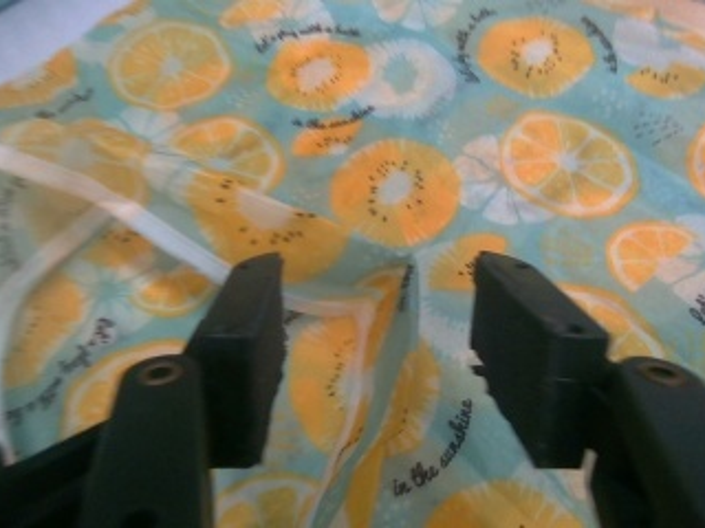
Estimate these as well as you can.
**What is the depth value of the spot at [142, 322]?**
about 15.8 cm

**What depth does the camera see the spot at [622, 238] at?**
about 16.9 cm

**What's the range from the camera to the spot at [263, 289]?**
about 8.7 cm

**How far does the spot at [459, 430] lie from the point of view of this shot?**
about 13.9 cm

**Distance of the spot at [183, 62] from the lens?**
about 21.2 cm

**What's the depth to the spot at [353, 463]?**
about 13.5 cm

**What's the range from the camera to the spot at [164, 324]?**
about 15.7 cm

**What's the straight distance from the spot at [164, 324] over to the spot at [183, 62]?**
about 12.5 cm

